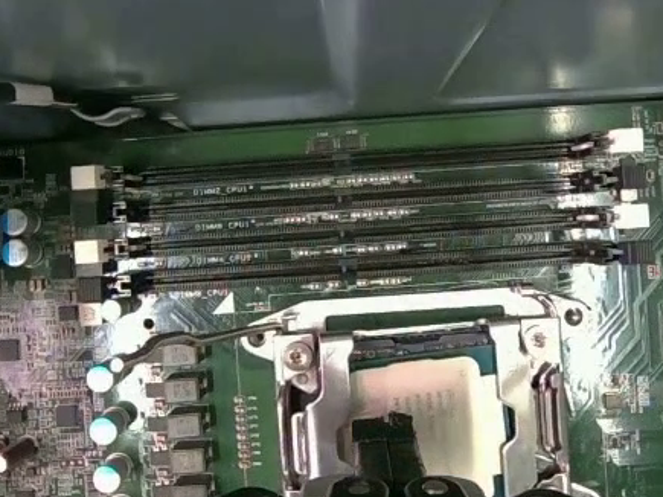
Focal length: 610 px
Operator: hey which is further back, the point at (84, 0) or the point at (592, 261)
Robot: the point at (592, 261)
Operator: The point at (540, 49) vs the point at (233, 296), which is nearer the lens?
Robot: the point at (540, 49)
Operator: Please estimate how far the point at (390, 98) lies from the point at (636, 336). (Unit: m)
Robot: 0.102 meters
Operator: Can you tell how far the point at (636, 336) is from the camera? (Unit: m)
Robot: 0.179 meters
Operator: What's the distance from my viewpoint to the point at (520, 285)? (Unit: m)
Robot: 0.178 meters
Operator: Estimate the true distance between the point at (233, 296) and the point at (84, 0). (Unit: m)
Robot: 0.107 meters
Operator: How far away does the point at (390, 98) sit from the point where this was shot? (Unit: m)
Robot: 0.161 meters
